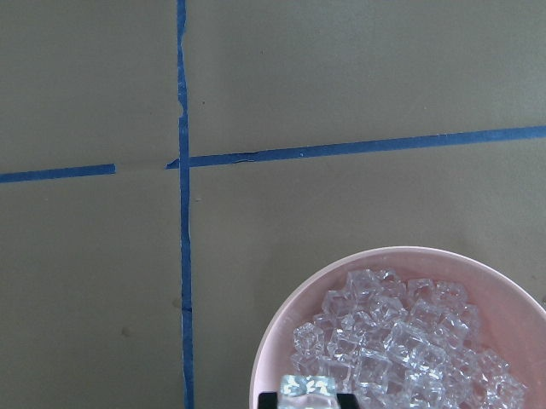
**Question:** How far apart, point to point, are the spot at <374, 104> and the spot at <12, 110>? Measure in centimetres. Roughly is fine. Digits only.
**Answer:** 38

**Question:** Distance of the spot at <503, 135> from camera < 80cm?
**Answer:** yes

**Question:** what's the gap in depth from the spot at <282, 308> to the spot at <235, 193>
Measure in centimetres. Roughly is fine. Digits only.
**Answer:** 11

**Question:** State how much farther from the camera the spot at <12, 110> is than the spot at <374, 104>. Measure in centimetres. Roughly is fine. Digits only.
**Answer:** 6

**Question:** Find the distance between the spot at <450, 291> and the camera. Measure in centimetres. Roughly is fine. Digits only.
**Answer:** 30

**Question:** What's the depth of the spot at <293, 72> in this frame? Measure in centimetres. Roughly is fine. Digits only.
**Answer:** 38

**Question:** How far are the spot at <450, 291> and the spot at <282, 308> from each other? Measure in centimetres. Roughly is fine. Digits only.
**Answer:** 13

